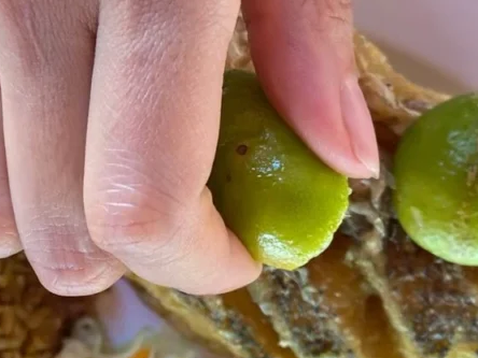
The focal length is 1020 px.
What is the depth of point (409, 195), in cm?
20.8
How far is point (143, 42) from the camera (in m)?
0.15
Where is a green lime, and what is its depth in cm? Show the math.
Pixel: (271, 182)
Endpoints: (227, 73), (306, 261)
Span in the image = √((306 - 227)² + (261 - 73)²) = 204 px
Real span ≈ 3.6 cm
Depth = focal length · real span / span in the image = 1020 · 3.6 / 204 = 18.0 cm
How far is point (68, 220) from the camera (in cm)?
16.5
